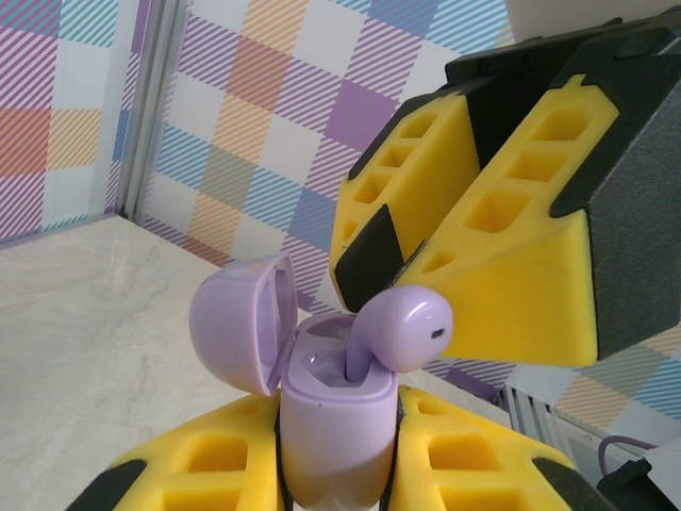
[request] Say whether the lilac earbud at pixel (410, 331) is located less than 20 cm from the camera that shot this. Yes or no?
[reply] yes
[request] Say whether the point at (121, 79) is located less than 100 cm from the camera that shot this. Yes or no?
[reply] yes
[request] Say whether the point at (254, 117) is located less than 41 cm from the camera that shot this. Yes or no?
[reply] no
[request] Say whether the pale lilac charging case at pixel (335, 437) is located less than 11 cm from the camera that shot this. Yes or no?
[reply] yes
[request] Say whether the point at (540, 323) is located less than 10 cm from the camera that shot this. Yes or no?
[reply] yes
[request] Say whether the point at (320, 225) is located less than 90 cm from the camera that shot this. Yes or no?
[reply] yes
